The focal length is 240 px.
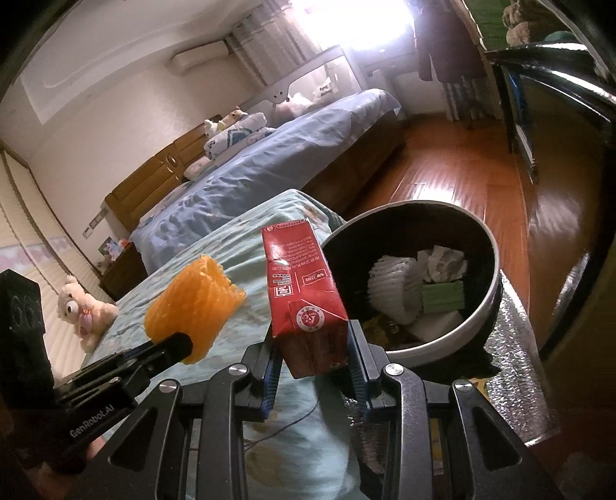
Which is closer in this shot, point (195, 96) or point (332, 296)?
point (332, 296)

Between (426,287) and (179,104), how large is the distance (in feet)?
10.686

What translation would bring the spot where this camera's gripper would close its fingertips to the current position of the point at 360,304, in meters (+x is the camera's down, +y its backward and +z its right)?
(0.017, -0.177, 0.062)

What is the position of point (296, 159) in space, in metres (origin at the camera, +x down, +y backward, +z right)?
(-0.403, -0.855, -0.063)

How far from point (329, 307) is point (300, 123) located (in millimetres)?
1123

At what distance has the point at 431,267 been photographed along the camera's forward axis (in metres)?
0.245

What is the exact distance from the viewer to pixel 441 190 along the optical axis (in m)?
1.020

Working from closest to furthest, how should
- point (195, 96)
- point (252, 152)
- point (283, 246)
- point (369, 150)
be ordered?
point (283, 246)
point (252, 152)
point (369, 150)
point (195, 96)

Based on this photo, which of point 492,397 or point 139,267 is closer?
point 492,397

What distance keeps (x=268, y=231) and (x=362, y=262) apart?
7.29 inches

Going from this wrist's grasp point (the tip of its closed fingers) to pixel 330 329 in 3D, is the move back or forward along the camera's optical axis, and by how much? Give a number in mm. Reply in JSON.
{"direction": "back", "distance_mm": 37}

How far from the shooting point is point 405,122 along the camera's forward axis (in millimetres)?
2073

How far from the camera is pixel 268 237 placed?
139mm

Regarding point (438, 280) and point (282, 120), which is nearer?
point (438, 280)

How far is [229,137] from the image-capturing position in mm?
1619

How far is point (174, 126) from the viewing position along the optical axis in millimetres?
2130

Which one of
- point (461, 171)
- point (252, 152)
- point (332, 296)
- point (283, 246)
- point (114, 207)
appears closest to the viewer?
point (332, 296)

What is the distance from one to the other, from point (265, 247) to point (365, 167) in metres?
1.272

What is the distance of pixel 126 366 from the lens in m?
0.096

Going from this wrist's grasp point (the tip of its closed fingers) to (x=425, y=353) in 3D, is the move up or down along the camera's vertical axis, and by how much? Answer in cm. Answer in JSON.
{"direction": "down", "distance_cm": 2.4}

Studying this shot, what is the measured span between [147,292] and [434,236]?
23.22 inches

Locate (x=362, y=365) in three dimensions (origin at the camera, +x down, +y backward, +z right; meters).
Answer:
(0.038, -0.083, 0.019)

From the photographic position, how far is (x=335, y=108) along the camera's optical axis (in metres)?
1.093

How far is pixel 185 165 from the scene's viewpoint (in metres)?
2.283

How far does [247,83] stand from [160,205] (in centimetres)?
225.1

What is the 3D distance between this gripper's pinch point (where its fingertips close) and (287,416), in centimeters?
6.8

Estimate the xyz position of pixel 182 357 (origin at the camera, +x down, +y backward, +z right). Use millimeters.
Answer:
(64, -136, -89)
